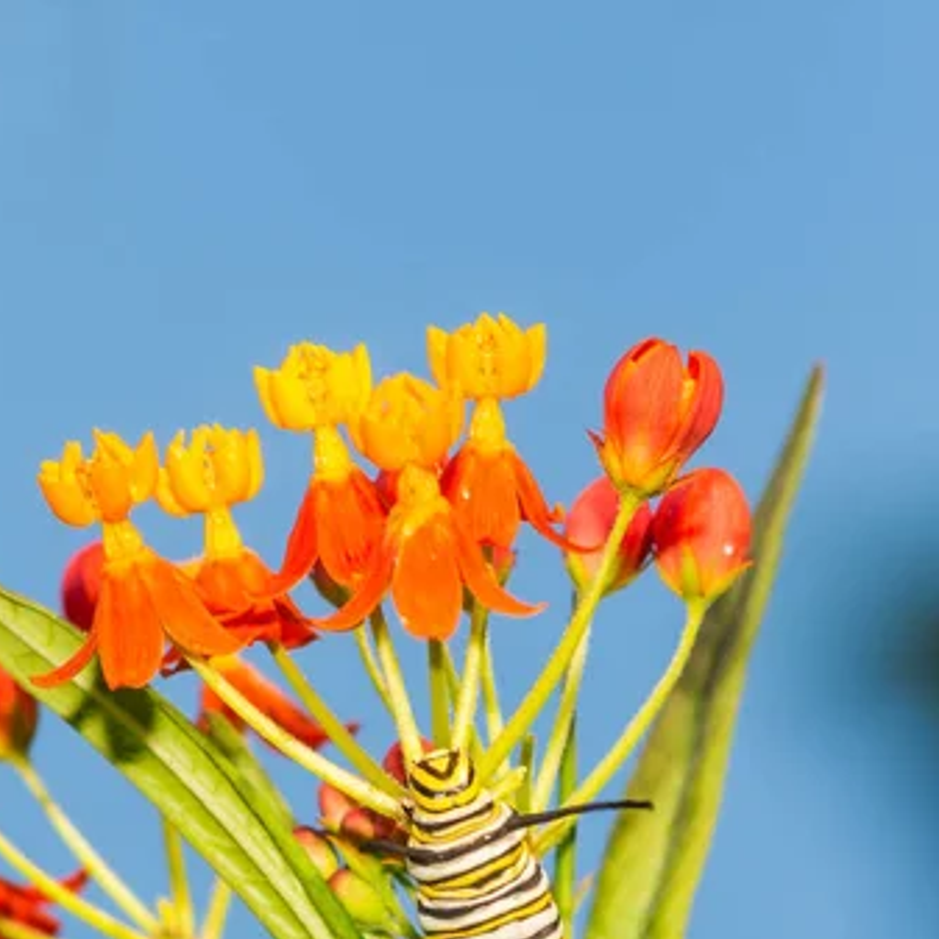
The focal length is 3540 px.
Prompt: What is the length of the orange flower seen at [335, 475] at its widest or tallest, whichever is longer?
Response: about 0.015 m

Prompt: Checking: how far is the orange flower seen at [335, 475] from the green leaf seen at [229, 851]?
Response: about 0.024 m

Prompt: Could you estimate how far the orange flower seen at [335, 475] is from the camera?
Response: about 0.211 m

